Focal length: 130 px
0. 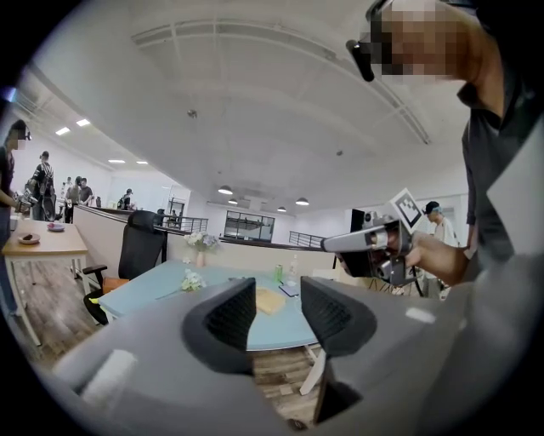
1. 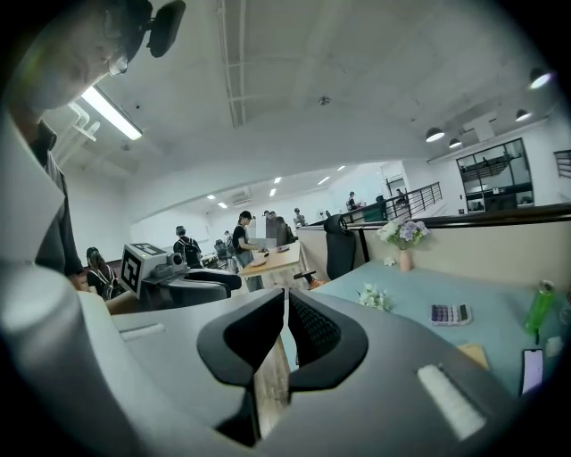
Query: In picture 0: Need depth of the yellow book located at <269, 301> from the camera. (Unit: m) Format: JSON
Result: {"value_m": 0.62}
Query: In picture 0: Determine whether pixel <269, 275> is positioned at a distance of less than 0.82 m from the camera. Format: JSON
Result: {"value": false}
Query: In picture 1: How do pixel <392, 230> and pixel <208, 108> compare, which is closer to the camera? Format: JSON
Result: {"value": "pixel <392, 230>"}
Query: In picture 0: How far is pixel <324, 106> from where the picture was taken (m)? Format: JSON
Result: {"value_m": 1.93}
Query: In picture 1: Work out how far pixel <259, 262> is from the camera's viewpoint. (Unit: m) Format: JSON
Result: {"value_m": 1.87}
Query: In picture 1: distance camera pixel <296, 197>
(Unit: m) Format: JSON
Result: {"value_m": 5.39}
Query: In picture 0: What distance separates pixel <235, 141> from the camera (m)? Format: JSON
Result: {"value_m": 3.14}
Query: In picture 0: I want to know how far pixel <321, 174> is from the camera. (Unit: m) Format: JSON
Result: {"value_m": 4.07}
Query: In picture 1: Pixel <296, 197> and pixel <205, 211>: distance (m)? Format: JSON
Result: {"value_m": 3.86}
